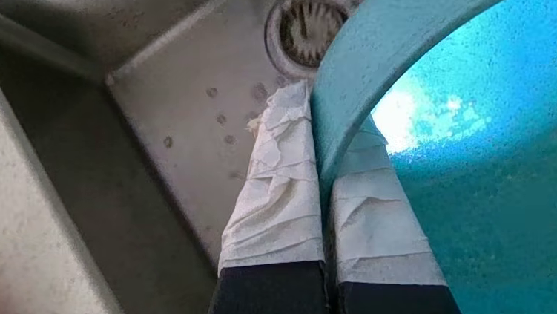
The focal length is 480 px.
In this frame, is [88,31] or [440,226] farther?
[88,31]

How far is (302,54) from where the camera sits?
526 mm

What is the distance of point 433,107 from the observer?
16.0cm

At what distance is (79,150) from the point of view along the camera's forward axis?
0.41 m

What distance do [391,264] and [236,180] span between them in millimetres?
450

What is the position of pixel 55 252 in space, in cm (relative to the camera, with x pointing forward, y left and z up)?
(32.3, 14.9, -6.3)

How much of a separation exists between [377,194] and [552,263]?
8.8 centimetres

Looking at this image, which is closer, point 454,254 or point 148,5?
point 454,254

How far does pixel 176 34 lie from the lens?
1.805 ft

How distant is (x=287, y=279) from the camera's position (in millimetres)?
78

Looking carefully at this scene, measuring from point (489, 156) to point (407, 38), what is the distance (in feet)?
0.29

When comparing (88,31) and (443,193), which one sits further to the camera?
(88,31)

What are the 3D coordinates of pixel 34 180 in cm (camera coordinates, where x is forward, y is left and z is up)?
(33.3, 17.0, -1.6)

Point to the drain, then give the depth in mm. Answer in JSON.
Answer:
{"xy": [307, 28], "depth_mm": 528}

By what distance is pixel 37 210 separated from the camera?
32.9 centimetres

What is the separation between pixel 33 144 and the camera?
0.35 m

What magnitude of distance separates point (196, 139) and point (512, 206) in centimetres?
41.3

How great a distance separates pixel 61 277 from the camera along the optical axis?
319mm
